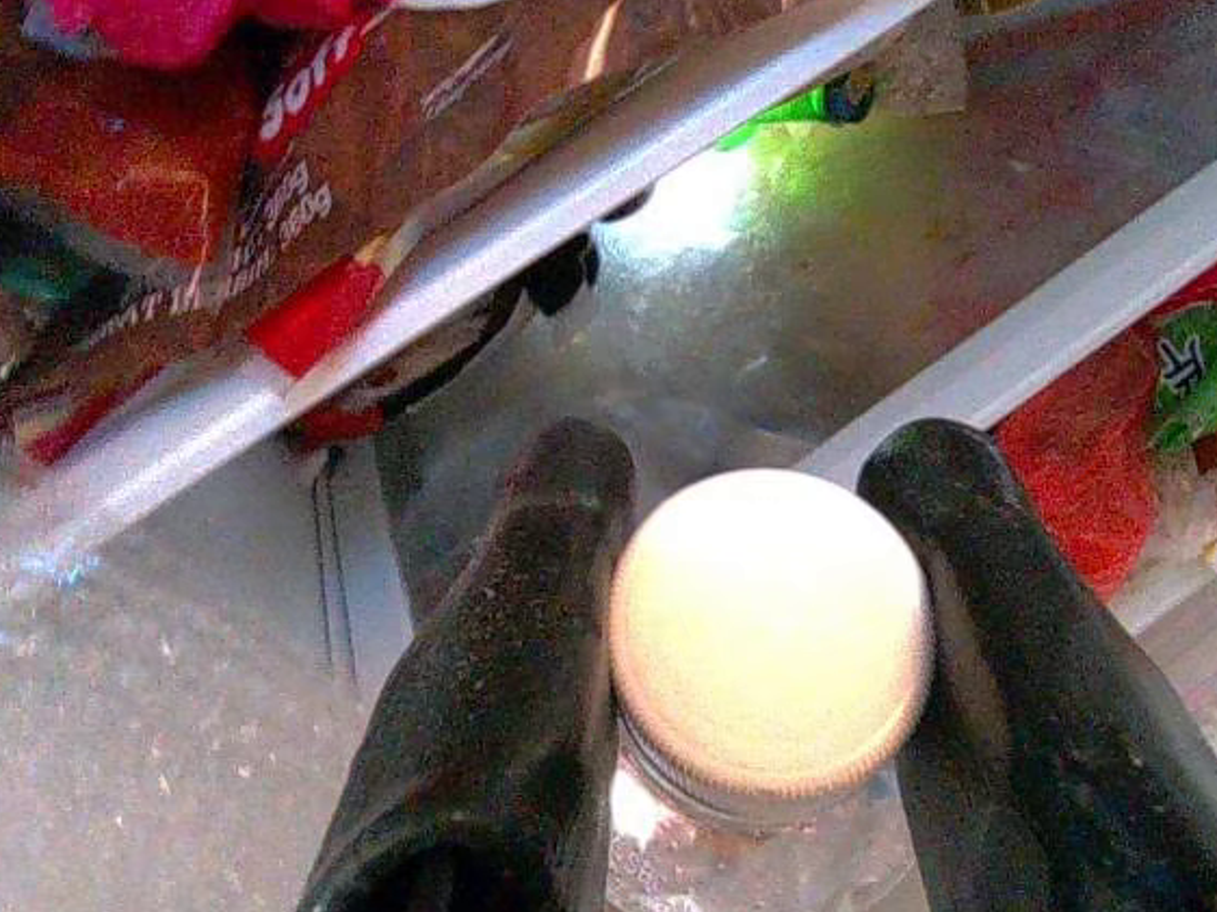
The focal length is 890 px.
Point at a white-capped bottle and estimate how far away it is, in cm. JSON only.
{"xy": [769, 635], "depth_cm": 7.5}
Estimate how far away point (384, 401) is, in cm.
36.5
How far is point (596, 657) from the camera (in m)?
0.07
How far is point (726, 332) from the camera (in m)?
0.38
